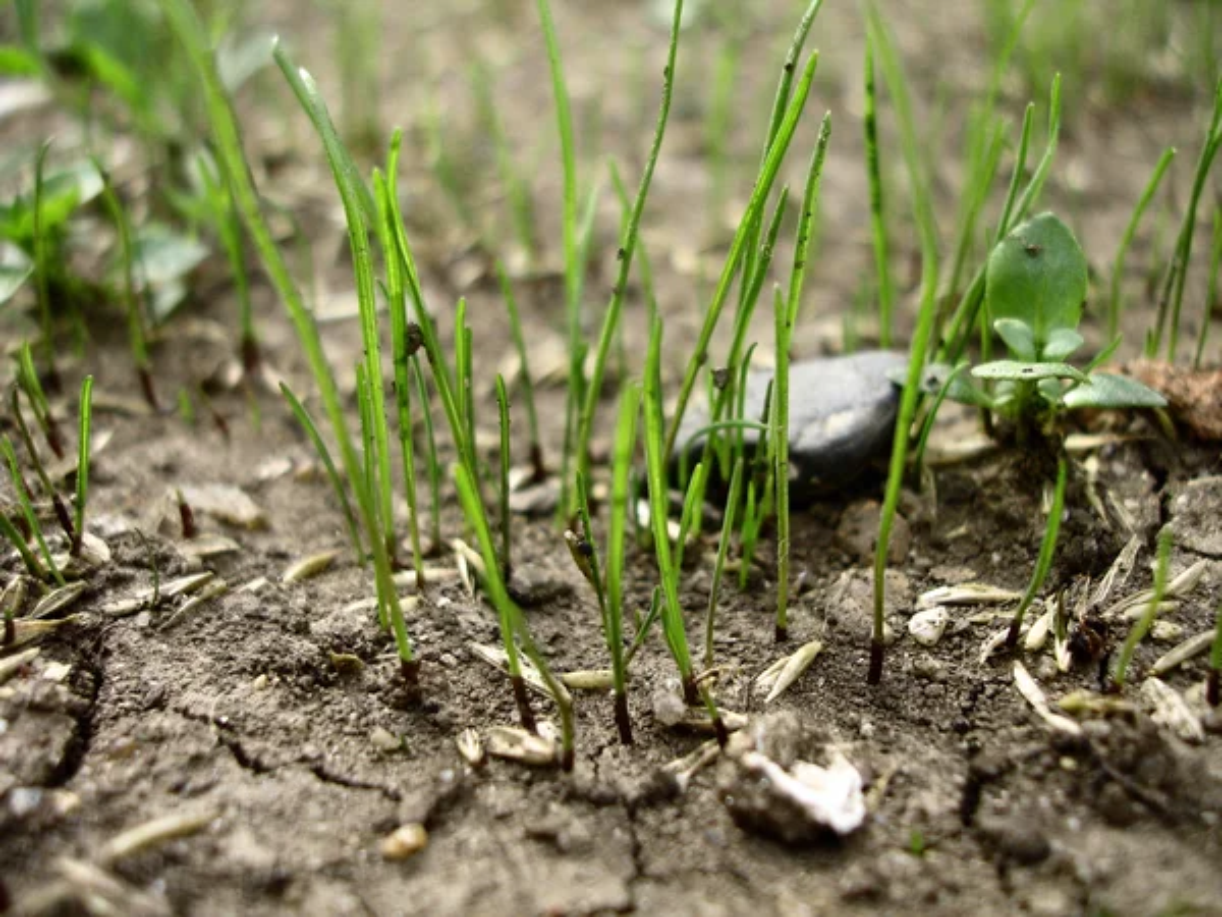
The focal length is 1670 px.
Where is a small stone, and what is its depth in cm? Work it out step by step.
Location: (825, 416)
Opposite edges: (681, 445), (899, 400)
Span in the image = √((899 − 681)² + (445 − 400)²) = 223 px
Real span ≈ 1.8 cm
Distance from the camera = focal length × real span / span in the image = 1670 × 1.8 / 223 = 13.5 cm
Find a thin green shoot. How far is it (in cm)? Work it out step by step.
Location: (662, 538)
Opposite edges: (654, 322), (719, 742)
Span in the image = √((719 − 654)² + (742 − 322)²) = 425 px
Real span ≈ 2.8 cm
Distance from the camera = focal length × real span / span in the image = 1670 × 2.8 / 425 = 11.0 cm
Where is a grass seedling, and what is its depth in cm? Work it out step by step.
Location: (402, 351)
Opposite edges: (394, 135), (418, 587)
Span in the image = √((418 − 394)² + (587 − 135)²) = 453 px
Real span ≈ 3.1 cm
Distance from the camera = focal length × real span / span in the image = 1670 × 3.1 / 453 = 11.4 cm
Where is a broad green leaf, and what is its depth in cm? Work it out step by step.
Location: (1037, 278)
Opposite edges: (1037, 217), (1037, 351)
Span in the image = 351 − 217 = 134 px
Real span ≈ 1.0 cm
Distance from the camera = focal length × real span / span in the image = 1670 × 1.0 / 134 = 12.5 cm
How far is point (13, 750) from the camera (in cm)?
11.0
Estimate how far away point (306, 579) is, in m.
0.13
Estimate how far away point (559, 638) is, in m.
0.13
